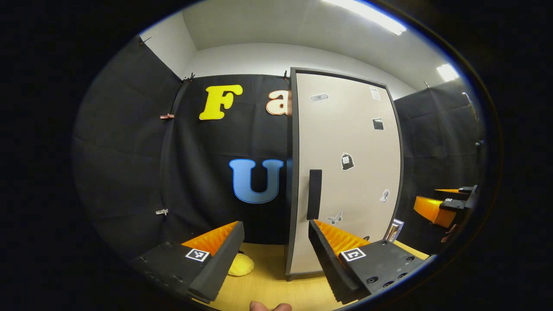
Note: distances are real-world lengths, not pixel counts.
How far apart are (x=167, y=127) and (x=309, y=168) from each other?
983 mm

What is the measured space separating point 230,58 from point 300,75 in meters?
1.076

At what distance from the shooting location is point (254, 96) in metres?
0.873

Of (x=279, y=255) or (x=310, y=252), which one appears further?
(x=279, y=255)

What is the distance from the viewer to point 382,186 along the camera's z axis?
1.117 feet

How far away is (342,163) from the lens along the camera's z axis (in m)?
0.342

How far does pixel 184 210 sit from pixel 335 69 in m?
1.811

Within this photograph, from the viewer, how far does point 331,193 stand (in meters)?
0.336

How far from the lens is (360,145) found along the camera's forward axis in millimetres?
346

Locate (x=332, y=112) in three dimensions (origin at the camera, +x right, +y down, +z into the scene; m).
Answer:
(0.164, -0.145, 0.353)

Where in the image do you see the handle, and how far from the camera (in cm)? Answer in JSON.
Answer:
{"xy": [314, 194], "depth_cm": 32.3}

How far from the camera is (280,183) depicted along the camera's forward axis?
0.796 metres

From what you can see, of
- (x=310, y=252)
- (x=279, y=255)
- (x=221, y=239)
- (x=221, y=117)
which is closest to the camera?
(x=221, y=239)

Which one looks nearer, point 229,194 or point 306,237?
point 306,237

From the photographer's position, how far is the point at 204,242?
0.086 metres

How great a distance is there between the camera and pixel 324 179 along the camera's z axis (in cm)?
33.8

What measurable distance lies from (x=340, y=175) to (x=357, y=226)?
218 millimetres

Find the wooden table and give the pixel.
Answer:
(268,287)

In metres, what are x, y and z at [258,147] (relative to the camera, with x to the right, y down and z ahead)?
(-0.099, -0.064, 0.818)
